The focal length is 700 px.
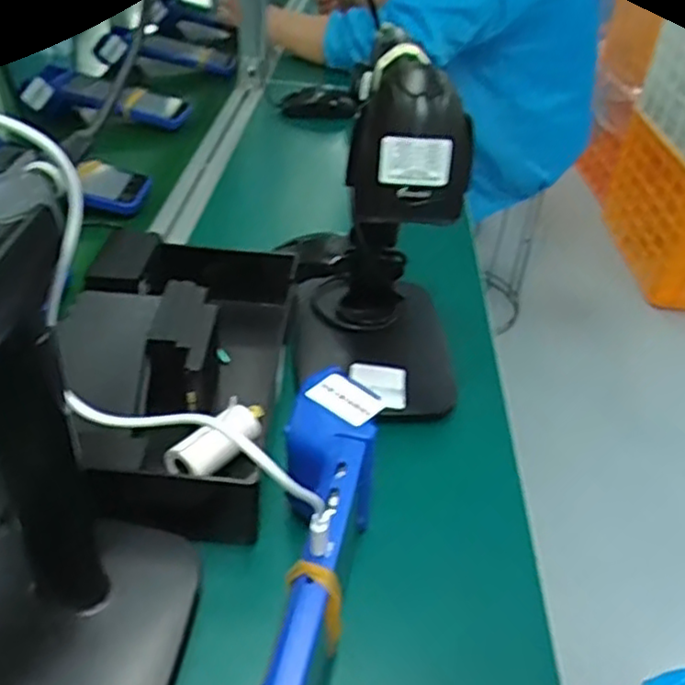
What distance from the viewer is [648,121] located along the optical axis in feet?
7.744

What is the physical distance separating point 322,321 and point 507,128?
1050mm

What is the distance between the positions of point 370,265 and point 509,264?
1501 mm

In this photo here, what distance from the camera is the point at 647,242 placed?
7.689ft

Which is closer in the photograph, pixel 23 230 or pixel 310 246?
pixel 23 230

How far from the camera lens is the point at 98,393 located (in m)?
0.466

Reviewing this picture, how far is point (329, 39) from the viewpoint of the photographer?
44.86 inches

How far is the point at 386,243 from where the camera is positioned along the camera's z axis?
0.544 m

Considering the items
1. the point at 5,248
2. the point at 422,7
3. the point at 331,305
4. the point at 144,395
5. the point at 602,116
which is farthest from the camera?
the point at 602,116

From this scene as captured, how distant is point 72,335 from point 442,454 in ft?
0.911

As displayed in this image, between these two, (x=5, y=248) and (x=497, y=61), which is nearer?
(x=5, y=248)

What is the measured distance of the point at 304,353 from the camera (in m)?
0.570

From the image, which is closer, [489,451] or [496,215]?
[489,451]

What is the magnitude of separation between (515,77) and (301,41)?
0.442 meters

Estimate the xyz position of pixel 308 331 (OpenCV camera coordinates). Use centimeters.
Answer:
(-2.8, -0.9, 57.2)

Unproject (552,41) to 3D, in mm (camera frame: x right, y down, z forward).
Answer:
(378, -542, 1254)

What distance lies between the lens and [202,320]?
1.552 ft

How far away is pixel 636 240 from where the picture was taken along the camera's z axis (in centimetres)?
246.6

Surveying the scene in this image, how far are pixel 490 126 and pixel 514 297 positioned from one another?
71.5cm

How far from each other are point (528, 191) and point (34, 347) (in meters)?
1.469

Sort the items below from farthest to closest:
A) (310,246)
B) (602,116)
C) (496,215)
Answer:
(602,116) > (496,215) > (310,246)

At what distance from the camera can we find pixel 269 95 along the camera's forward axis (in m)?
1.020

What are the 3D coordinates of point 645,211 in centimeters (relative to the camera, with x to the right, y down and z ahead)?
(104.2, -45.1, 239.7)
